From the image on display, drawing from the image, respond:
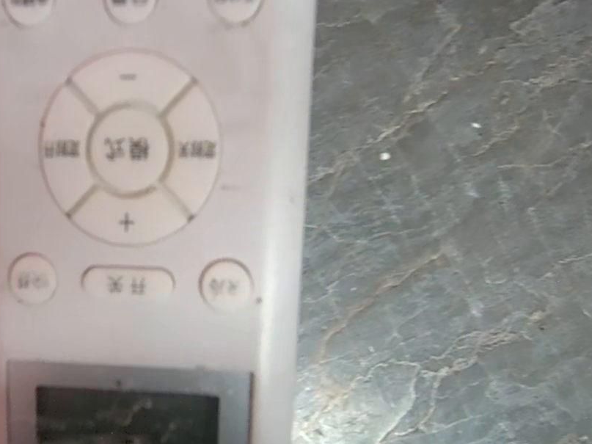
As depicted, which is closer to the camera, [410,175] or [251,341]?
[251,341]

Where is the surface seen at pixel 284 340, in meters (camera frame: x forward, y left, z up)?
(0.080, 0.002, -0.017)

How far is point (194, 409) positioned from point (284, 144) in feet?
0.132

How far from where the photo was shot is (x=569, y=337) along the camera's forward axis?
241mm

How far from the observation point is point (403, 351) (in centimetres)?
21.4

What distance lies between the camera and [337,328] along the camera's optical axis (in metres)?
0.204

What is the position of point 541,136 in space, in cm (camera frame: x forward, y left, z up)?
(23.9, -9.0, 3.1)

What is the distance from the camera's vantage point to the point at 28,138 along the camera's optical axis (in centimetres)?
6.6

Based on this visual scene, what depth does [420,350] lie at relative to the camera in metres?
0.217

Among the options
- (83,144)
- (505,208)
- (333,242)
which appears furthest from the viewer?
(505,208)

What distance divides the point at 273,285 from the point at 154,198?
0.072 feet

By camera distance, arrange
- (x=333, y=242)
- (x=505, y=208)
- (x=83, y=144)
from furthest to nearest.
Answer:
(x=505, y=208) > (x=333, y=242) > (x=83, y=144)

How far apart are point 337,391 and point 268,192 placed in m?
0.144

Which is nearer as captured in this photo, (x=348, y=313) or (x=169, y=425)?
(x=169, y=425)

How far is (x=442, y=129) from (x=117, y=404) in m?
0.180

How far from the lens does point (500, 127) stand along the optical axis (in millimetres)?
233

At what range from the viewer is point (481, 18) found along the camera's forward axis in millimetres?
231

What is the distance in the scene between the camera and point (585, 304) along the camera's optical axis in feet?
0.799

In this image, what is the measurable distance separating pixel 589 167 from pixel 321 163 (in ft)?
0.358

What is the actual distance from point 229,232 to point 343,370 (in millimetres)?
142

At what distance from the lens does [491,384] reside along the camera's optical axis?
0.746 ft

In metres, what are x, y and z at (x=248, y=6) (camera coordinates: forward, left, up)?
(0.073, 0.007, 0.029)

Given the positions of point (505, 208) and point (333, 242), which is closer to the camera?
point (333, 242)
